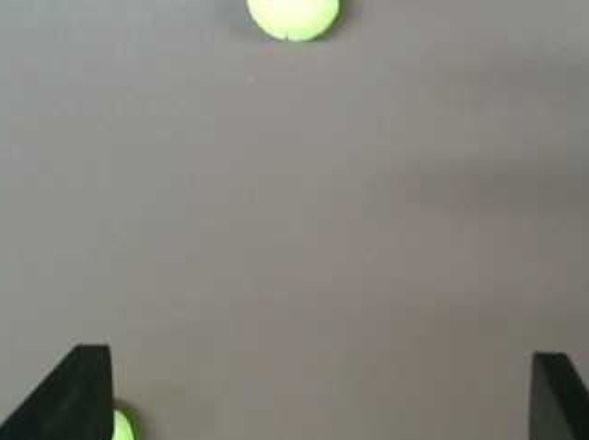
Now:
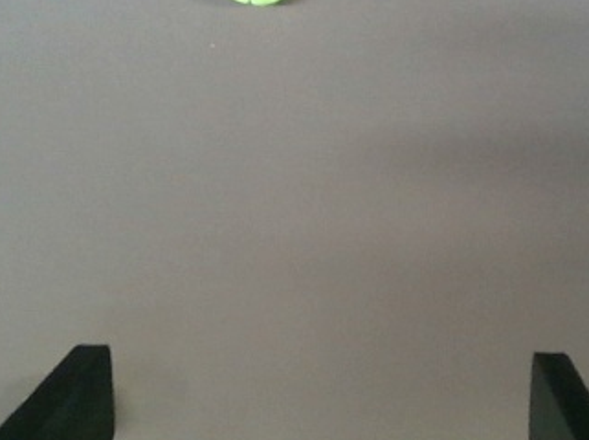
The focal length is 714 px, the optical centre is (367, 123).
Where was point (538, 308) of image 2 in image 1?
[564, 341]
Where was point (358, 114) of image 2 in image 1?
[389, 147]
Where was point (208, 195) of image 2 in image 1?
[242, 223]
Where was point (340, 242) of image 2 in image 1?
[369, 272]
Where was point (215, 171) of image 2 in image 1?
[250, 200]
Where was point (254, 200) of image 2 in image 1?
[286, 229]
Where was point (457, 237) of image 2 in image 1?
[484, 268]
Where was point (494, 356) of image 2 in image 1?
[520, 388]
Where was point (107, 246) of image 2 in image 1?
[144, 272]
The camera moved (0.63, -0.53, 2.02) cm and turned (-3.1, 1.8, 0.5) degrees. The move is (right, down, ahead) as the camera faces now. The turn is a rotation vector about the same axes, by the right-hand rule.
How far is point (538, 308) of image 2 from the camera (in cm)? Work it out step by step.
Same point in image 1: (564, 341)
Lens distortion: small
Corrected for the turn = (564, 341) rotated by (3.1, -1.8, -0.5) degrees = (539, 296)
Shift in y = 296 − 308 = -12 px
Pixels from centre = 296 − 123 = 173 px
Depth = (focal length × move down − pixels from centre × move ahead) / shift = (714 × (-0.53) − 173 × 2.02) / (-12) = (-378.42 − 349.46) / (-12) = -727.88 / (-12) = 60.7 cm
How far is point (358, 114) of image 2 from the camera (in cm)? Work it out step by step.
Same point in image 1: (389, 147)
Lens distortion: small
Corrected for the turn = (389, 147) rotated by (3.1, -1.8, -0.5) degrees = (367, 108)
Shift in x = 367 − 358 = 9 px, too small to triangulate
Depth by eye ≈ 56.7 cm
